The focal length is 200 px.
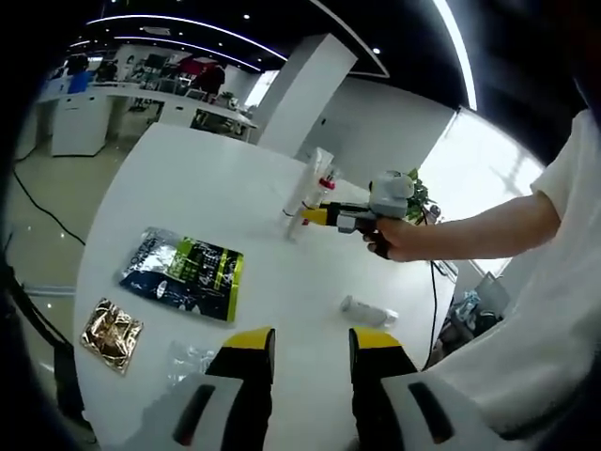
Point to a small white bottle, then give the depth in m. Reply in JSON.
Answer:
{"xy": [368, 311], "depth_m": 0.309}

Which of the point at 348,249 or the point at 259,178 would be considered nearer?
the point at 348,249

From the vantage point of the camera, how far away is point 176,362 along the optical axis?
0.127 metres

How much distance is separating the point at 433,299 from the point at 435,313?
98mm

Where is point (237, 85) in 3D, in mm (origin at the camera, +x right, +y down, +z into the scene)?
(-2109, -4443, 4234)

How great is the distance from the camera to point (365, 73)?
2.561 meters

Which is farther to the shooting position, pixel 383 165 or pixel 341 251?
pixel 383 165

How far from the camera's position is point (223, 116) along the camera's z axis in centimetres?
185.0

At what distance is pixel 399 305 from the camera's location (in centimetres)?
41.6

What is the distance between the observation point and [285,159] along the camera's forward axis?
1054 millimetres

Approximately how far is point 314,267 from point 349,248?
0.602ft

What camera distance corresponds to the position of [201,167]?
18.12 inches

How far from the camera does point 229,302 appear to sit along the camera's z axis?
21.6 centimetres

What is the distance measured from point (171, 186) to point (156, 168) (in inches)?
3.75

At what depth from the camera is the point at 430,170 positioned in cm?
217.9

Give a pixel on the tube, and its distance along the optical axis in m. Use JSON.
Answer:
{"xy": [308, 188], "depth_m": 0.388}

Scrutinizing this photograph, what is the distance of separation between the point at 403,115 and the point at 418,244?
3.021 metres

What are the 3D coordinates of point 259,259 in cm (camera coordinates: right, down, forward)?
(-8.0, 3.4, 31.0)

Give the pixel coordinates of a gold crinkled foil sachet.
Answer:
(111,333)

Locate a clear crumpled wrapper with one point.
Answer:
[188,361]

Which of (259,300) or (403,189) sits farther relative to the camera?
(403,189)
